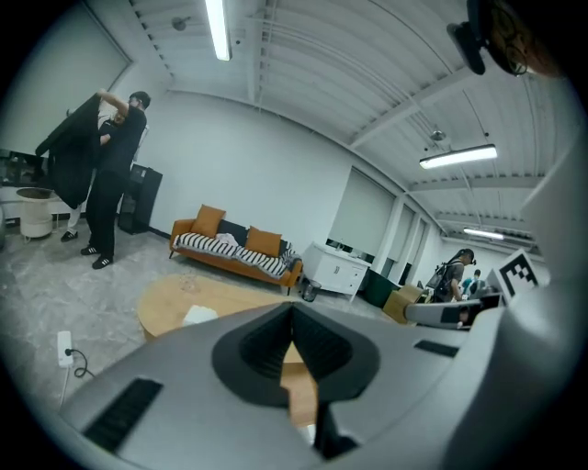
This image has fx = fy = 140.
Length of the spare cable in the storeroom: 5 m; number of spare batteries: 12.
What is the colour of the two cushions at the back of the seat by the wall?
Orange-brown
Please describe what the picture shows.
A wide-angle view from beside a gripper shows a large room with people, a sofa, a wooden table and a white cabinet beneath bright ceiling lights.
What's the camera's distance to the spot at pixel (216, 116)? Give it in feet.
5.8
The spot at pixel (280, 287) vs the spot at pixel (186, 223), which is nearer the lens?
spot at pixel (186, 223)
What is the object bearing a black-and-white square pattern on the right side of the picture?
It is a printed fiducial marker.
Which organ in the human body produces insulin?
The pancreas
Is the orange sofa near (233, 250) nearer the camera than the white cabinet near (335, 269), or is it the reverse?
orange sofa
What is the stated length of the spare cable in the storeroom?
5 m
